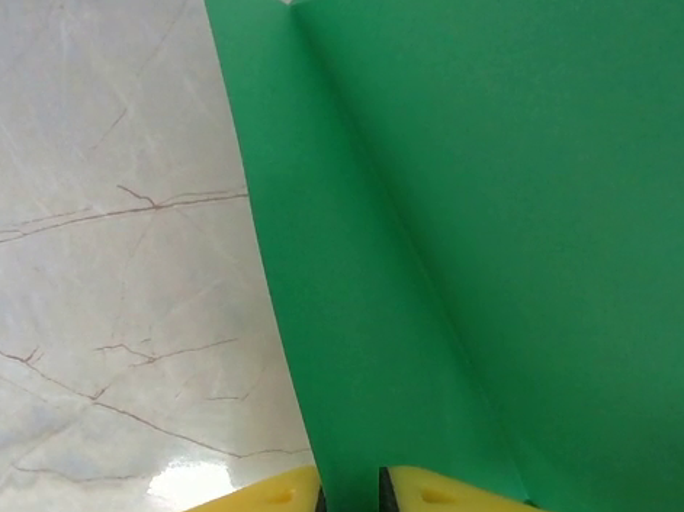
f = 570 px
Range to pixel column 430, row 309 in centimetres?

10.2

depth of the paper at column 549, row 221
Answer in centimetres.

8.8

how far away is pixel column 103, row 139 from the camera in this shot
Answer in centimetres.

10.5

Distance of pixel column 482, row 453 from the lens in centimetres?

10.4

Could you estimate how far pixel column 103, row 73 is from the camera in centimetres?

10.4

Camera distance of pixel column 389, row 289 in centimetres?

9.9

